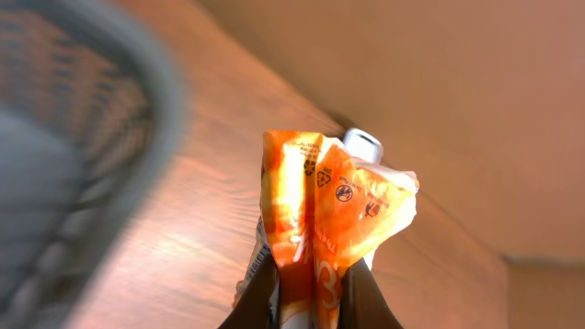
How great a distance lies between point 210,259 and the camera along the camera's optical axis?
18.90 inches

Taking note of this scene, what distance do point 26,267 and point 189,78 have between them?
0.347 meters

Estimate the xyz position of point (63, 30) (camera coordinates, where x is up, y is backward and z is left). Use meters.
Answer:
(0.190, -0.423, 0.326)

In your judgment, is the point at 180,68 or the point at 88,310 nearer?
the point at 88,310

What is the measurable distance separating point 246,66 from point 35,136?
359 millimetres

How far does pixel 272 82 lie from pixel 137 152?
30.6 centimetres

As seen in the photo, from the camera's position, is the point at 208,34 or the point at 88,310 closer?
the point at 88,310

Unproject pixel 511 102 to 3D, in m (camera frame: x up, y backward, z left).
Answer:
(0.108, -0.512, -0.381)

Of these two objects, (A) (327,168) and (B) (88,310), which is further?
(B) (88,310)

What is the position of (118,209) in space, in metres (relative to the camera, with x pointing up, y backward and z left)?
(-0.061, -0.409, 0.239)

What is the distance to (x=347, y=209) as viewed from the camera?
0.077 meters

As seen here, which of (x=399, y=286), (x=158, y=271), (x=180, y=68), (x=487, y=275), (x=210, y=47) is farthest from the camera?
(x=487, y=275)

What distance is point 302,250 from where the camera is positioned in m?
0.076

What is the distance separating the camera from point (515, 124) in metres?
0.550

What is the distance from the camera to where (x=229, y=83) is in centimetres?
56.5

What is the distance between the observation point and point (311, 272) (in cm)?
7.5

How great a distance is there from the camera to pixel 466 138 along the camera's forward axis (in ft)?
2.038

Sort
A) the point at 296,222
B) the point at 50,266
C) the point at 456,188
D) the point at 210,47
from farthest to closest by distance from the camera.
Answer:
1. the point at 456,188
2. the point at 210,47
3. the point at 50,266
4. the point at 296,222

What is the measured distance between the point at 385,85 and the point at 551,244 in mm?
820

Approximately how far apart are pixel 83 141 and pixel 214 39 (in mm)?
296

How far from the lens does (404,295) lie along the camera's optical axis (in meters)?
0.735

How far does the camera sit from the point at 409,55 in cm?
49.6

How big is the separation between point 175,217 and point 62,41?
0.970 ft
